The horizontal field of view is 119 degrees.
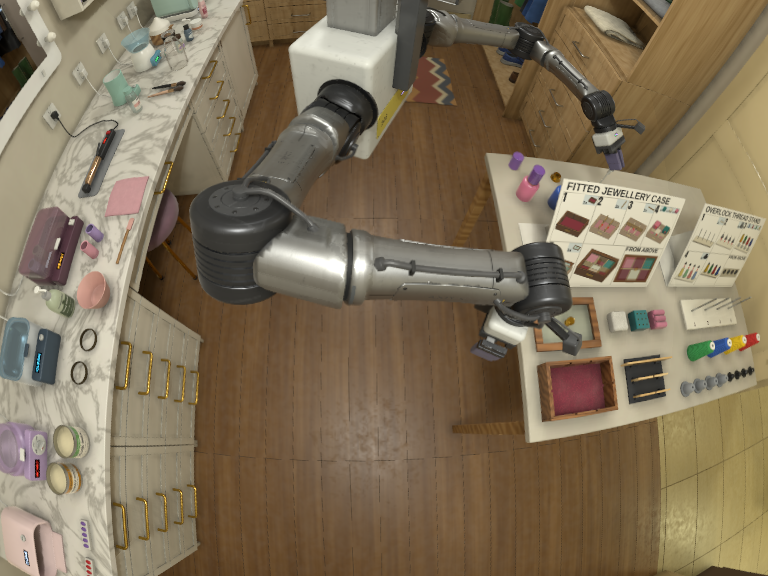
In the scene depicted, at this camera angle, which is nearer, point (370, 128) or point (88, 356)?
point (370, 128)

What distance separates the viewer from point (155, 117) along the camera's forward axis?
3.774ft

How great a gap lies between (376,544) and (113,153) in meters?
1.925

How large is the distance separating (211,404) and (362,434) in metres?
0.710

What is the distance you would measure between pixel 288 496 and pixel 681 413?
2.197 m

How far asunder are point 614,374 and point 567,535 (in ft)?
3.787

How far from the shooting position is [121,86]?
1.114 m

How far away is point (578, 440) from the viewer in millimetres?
1552

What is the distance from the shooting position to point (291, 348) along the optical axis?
165.0cm

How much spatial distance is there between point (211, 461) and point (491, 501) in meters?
1.283

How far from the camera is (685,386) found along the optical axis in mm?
809

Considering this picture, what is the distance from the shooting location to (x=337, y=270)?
1.020 feet

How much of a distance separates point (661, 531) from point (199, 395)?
8.500 feet

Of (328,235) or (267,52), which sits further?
(267,52)

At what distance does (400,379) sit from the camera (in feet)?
5.346

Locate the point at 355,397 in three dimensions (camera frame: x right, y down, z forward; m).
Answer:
(-0.126, 0.485, 1.588)

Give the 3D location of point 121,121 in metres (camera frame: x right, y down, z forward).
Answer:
(-1.079, -0.684, 1.145)

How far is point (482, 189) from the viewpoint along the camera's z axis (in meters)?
1.173

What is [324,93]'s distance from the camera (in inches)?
24.12

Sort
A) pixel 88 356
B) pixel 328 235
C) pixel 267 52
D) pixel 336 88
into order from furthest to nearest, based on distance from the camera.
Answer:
pixel 267 52 > pixel 88 356 > pixel 336 88 > pixel 328 235

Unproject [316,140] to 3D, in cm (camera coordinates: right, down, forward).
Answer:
(-9.9, -21.7, 50.9)

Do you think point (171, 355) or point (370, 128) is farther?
point (171, 355)

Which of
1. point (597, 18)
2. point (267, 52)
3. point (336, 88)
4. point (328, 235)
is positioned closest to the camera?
point (328, 235)
